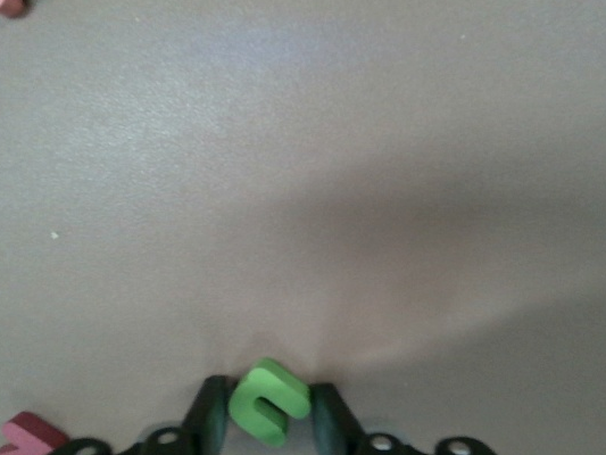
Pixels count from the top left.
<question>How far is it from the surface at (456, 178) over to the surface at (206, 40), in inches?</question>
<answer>roughly 3.4 inches</answer>
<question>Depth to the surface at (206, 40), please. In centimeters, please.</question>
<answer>roughly 13.6 centimeters</answer>
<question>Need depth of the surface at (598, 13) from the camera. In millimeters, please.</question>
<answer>roughly 125 millimeters</answer>
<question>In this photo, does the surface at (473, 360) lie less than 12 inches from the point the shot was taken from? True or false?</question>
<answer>true</answer>
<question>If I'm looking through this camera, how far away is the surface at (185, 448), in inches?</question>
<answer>roughly 4.4 inches</answer>
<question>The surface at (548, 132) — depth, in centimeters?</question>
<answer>roughly 13.1 centimeters</answer>
